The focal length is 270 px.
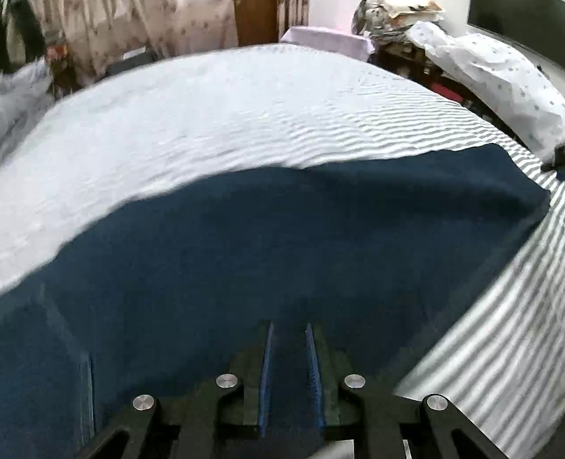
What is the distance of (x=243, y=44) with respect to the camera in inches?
115.66

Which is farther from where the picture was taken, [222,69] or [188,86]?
[222,69]

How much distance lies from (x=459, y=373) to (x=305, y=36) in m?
3.02

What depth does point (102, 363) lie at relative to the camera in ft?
0.40

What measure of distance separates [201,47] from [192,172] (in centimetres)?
334.2

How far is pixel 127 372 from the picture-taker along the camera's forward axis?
0.401 feet

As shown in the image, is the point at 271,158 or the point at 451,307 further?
the point at 271,158

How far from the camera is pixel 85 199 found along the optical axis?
0.29m

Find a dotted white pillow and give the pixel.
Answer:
(494, 68)

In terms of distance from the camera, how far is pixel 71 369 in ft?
0.37

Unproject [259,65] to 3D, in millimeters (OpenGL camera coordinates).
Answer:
(-79, 554, -792)

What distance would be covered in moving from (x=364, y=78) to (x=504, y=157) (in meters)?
0.50

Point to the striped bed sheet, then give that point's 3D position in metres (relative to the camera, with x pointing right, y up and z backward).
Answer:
(215, 104), at (-0.133, 0.254, -0.495)

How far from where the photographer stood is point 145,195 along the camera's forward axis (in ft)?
0.94

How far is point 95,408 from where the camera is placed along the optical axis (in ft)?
0.34

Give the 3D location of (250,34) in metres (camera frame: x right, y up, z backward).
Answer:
(-0.421, 2.577, -2.884)

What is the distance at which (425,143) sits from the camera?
0.40 metres

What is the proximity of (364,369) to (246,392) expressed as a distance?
0.383ft

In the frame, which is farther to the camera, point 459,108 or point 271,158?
point 459,108
